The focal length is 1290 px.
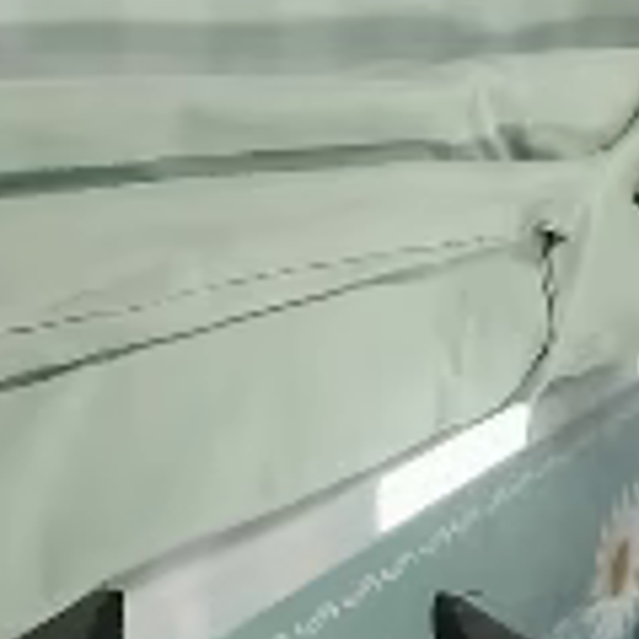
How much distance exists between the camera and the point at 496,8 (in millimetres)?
557

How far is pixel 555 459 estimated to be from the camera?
0.700 m

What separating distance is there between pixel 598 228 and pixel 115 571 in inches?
13.27

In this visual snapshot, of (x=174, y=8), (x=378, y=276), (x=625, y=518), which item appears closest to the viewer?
(x=174, y=8)

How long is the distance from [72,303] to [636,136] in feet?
1.281

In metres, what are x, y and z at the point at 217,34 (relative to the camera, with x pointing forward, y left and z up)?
(0.393, 0.030, 0.084)

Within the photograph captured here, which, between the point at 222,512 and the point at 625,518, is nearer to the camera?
the point at 222,512

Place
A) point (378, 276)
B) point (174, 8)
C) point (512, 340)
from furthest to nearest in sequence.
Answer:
1. point (512, 340)
2. point (378, 276)
3. point (174, 8)

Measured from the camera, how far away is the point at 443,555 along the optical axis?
0.584 meters

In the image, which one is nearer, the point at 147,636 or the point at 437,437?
the point at 147,636

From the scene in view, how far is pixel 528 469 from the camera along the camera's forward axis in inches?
26.26

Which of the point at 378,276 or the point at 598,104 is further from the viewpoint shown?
the point at 598,104

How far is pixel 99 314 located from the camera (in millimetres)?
358

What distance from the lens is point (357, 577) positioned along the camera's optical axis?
0.513 m

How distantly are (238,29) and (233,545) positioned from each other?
0.547ft

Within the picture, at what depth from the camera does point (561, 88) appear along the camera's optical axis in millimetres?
586

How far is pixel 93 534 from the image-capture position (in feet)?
1.204

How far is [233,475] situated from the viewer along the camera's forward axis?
426 millimetres

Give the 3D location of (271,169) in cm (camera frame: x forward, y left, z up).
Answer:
(42.8, 1.6, 4.9)

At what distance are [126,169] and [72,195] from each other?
0.080ft

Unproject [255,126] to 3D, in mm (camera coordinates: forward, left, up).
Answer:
(413, 20, 61)

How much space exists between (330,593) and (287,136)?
0.588ft

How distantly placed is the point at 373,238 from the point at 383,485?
11.7 centimetres
